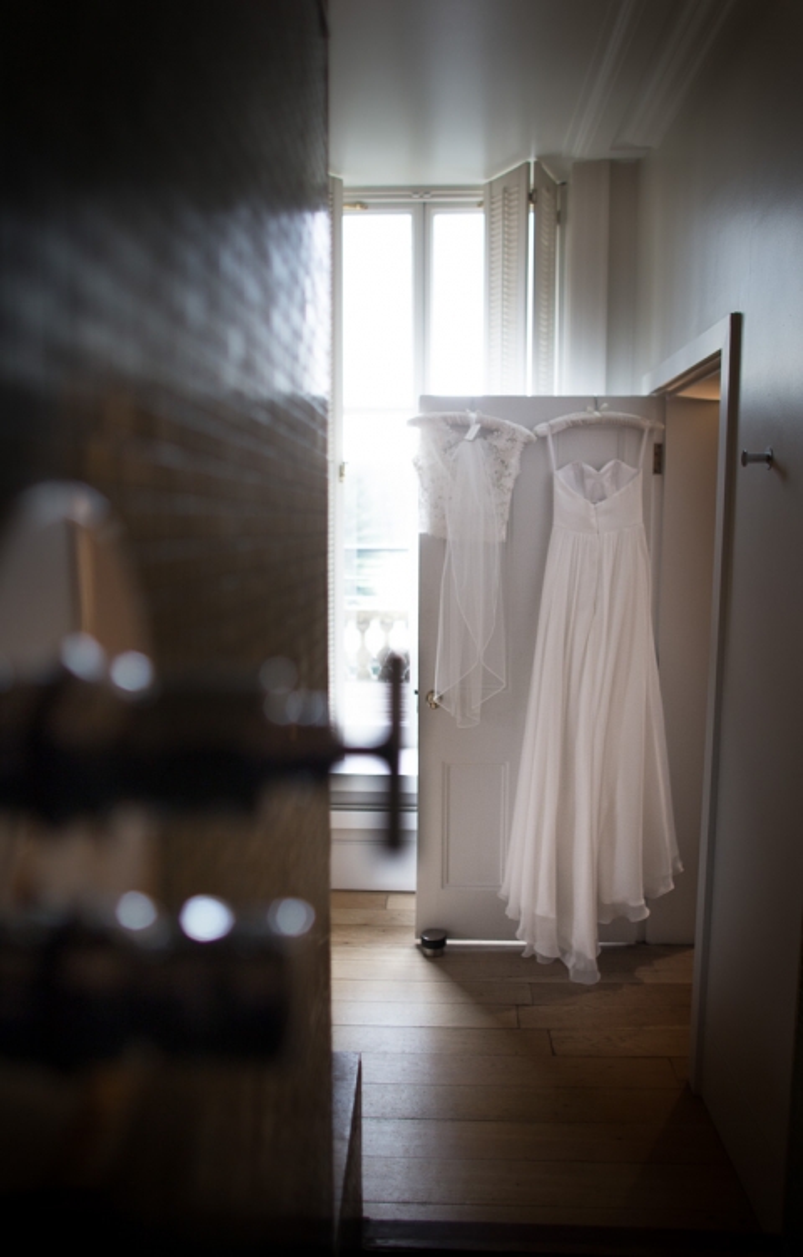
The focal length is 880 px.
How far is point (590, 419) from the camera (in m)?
2.71
